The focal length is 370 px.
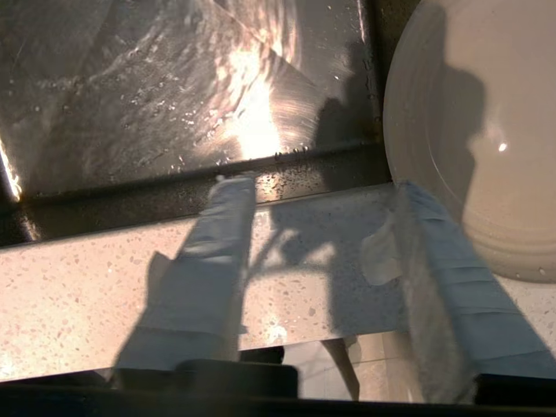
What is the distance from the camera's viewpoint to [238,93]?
1.459ft

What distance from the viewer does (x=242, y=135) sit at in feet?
1.49

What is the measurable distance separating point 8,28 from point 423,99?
1.604 feet

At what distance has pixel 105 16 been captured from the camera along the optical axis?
0.43 meters

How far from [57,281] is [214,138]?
24.7 centimetres

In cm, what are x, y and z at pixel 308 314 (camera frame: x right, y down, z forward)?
(2.1, 7.3, 25.9)

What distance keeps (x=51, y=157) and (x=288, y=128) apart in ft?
0.99

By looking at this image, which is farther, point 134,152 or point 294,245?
point 134,152

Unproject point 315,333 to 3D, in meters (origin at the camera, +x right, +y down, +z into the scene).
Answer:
(0.026, 0.087, 0.259)

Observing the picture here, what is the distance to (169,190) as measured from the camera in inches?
18.24

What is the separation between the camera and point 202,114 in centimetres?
45.2

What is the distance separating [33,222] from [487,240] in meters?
0.49

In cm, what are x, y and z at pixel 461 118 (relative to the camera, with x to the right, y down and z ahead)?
(11.0, -5.4, 22.2)

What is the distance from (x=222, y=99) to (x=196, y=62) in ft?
0.17

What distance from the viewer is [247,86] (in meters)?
0.44

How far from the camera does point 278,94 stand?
442 mm

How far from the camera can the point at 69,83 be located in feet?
1.49

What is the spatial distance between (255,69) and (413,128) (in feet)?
0.89

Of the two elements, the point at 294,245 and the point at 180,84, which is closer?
the point at 294,245

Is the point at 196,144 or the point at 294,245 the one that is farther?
the point at 196,144

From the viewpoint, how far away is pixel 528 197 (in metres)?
0.23
